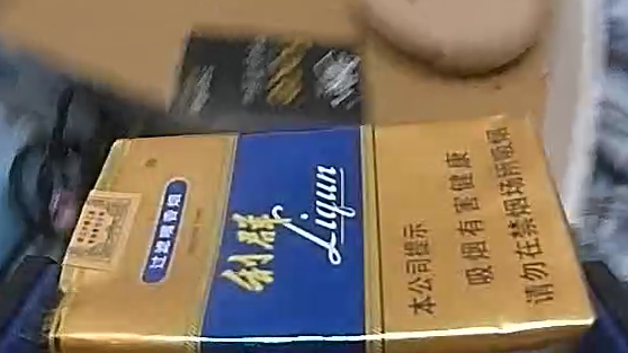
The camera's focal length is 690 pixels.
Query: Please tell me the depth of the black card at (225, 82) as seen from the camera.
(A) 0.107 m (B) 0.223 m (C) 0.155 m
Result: B
